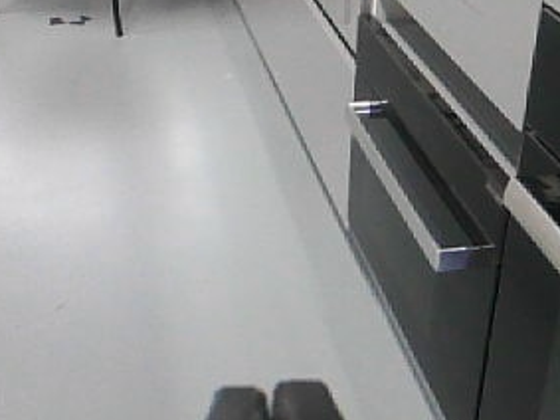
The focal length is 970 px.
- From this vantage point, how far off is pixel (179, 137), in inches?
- 90.2 inches
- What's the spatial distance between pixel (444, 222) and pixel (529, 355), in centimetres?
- 24.1 centimetres
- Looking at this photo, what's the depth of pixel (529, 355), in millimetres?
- 1006 millimetres
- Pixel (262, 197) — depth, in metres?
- 2.048 metres
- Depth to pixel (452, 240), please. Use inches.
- 45.7 inches
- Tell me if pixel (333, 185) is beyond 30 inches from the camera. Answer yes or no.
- Yes
